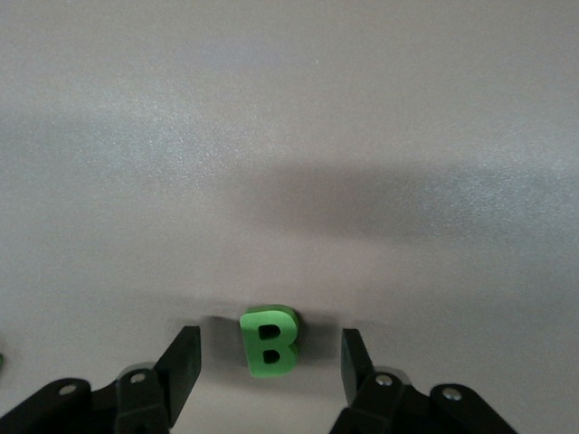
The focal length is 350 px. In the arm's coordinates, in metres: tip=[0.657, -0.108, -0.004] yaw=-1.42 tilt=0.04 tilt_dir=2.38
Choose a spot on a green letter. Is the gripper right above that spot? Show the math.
Green letter: pixel (268, 325)
Going straight down, the gripper lands at: (270, 353)
Offset right in the picture ≈ 0.000 m
Offset up in the picture ≈ 0.014 m
Picture right, in the arm's axes = (cos(yaw), sin(yaw)) = (cos(-1.42), sin(-1.42)) = (0.150, -0.989)
Picture up, in the arm's axes = (-sin(yaw), cos(yaw)) = (0.989, 0.150)
Move = offset right × picture right + offset up × picture up = 0.000 × (0.150, -0.989) + 0.014 × (0.989, 0.150) = (0.014, 0.002) m
Target = tip + move = (0.657, -0.108) + (0.014, 0.002) = (0.671, -0.106) m
Length of the move = √(0.014² + 0.002²) = 0.014 m
Lined up (within 0.02 m)? 0.014 < 0.02, so yes
